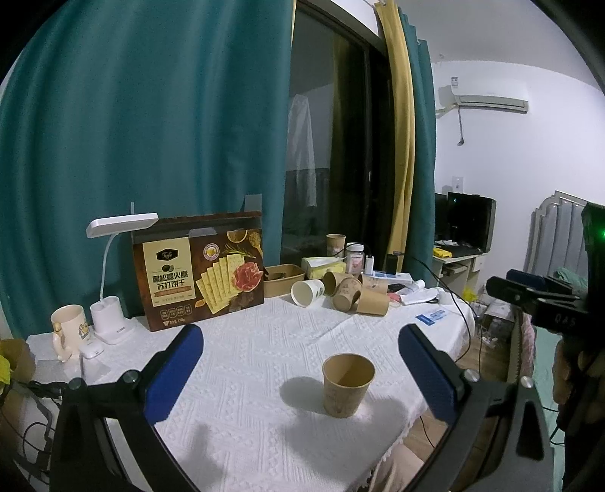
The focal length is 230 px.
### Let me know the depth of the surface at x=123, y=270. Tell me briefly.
Its depth is about 50.5 cm.

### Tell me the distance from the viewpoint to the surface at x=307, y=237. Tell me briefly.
166.6 cm from the camera.

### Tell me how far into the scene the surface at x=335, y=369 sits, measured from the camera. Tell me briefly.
Maybe 32.4 cm.

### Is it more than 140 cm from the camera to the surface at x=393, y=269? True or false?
false

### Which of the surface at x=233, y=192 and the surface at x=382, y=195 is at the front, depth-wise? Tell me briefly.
I'd say the surface at x=233, y=192.

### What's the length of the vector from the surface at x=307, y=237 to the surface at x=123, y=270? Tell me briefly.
Roughly 129.6 cm in a straight line.

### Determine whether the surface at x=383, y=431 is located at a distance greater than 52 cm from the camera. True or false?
false

